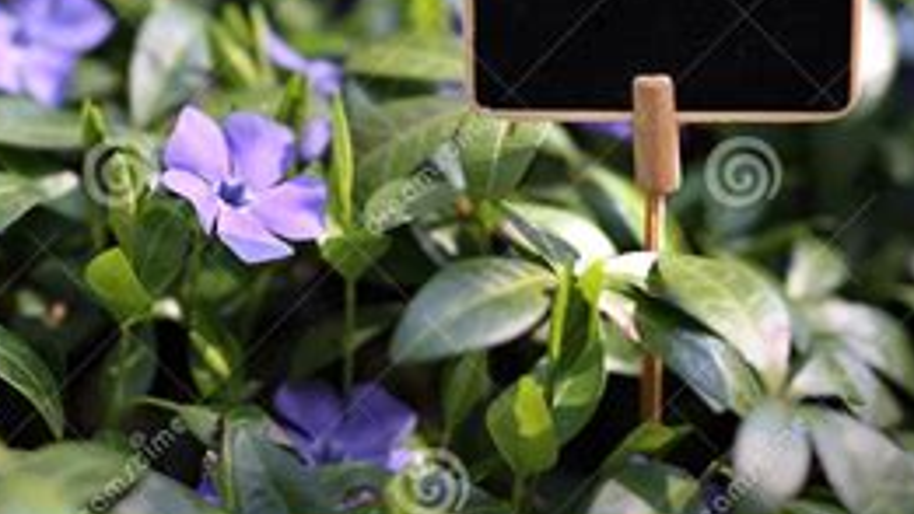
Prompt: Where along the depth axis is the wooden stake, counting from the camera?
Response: 0.606 m

